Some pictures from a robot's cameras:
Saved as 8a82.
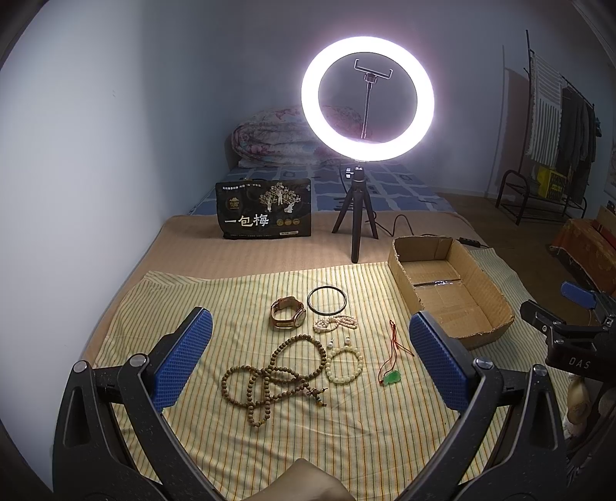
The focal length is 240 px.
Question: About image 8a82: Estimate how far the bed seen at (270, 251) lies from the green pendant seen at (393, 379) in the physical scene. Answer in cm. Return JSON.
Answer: {"result_cm": 38.3}

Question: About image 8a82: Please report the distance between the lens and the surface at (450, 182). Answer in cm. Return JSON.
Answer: {"result_cm": 174.9}

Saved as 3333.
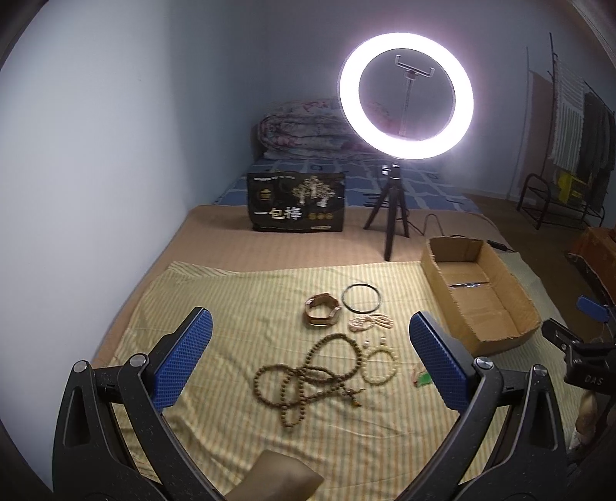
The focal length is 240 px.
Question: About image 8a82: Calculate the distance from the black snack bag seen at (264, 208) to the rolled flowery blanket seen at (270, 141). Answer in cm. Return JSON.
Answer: {"result_cm": 73.0}

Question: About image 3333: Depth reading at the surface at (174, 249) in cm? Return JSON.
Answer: {"result_cm": 52.4}

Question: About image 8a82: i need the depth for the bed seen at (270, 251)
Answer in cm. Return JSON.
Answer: {"result_cm": 55.0}

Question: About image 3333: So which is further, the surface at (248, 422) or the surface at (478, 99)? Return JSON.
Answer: {"result": "surface at (478, 99)"}

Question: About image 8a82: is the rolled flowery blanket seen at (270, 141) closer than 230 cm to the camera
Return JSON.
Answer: {"result": true}

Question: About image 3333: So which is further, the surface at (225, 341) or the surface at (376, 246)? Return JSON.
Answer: {"result": "surface at (376, 246)"}

